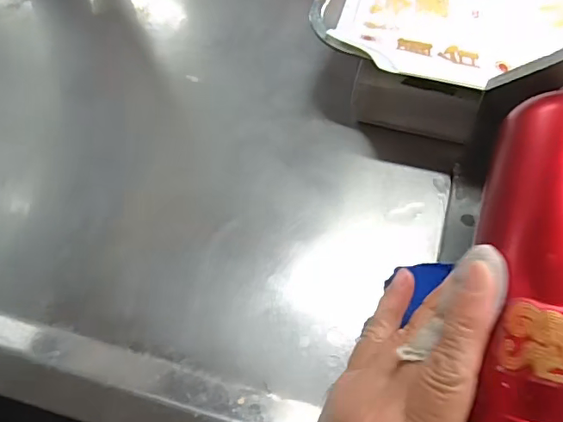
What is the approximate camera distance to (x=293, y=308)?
34.3cm

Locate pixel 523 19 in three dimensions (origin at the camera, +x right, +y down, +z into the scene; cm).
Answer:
(18.8, -14.8, 38.2)

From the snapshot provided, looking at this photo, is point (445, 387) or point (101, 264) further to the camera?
point (101, 264)

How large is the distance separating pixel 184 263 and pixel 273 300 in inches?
2.61

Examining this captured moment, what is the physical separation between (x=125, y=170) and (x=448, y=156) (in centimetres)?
42.0

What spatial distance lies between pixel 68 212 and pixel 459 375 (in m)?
0.529

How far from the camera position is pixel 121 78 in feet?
2.156

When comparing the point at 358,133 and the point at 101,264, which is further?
the point at 101,264

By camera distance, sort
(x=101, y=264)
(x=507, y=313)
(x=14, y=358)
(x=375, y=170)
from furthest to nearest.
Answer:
1. (x=101, y=264)
2. (x=375, y=170)
3. (x=14, y=358)
4. (x=507, y=313)

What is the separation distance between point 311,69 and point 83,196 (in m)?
0.333

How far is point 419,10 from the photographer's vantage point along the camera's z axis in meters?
0.389

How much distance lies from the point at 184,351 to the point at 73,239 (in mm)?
332

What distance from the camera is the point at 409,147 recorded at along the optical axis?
394 millimetres

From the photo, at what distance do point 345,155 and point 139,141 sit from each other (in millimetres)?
352

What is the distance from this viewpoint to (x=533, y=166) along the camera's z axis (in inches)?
9.57

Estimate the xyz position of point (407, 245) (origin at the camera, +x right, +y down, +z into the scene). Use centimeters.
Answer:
(8.9, 2.4, 35.7)

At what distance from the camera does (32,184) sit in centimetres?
59.5

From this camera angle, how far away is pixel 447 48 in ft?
1.203

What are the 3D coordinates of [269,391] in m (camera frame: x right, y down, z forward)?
(-0.005, 0.109, 0.320)

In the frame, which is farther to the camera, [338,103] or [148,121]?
[148,121]

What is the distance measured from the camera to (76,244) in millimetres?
617

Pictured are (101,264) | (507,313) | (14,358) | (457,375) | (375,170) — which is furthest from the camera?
(101,264)

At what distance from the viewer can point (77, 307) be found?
0.611 m
